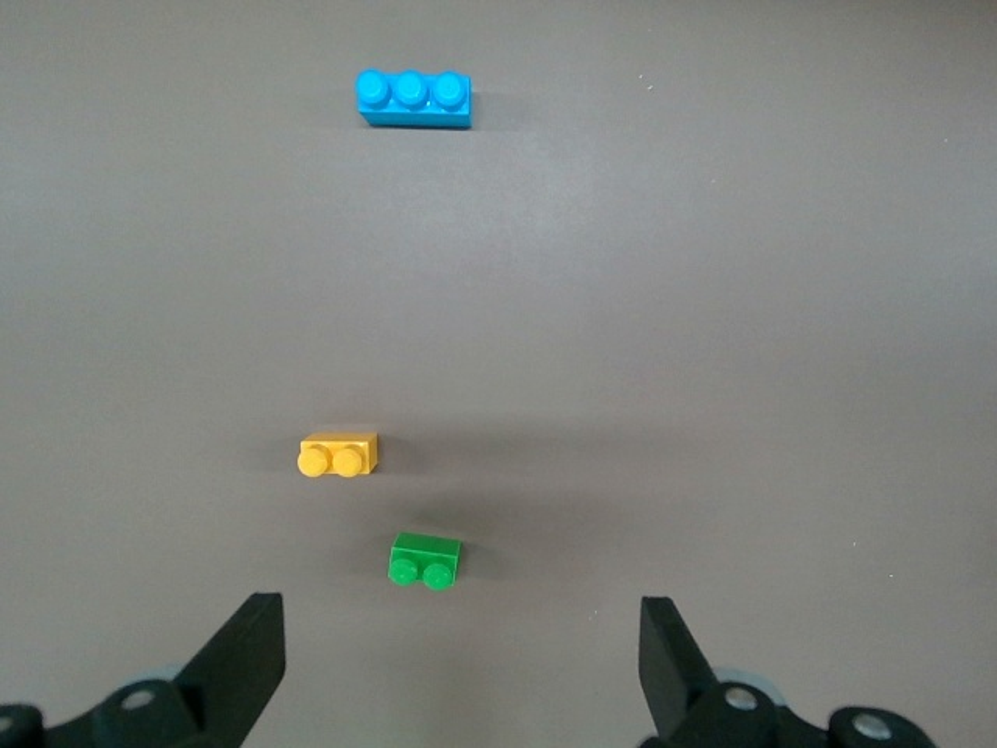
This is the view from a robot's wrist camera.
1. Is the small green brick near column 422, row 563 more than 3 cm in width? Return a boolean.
True
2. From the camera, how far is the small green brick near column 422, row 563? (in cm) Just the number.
55.2
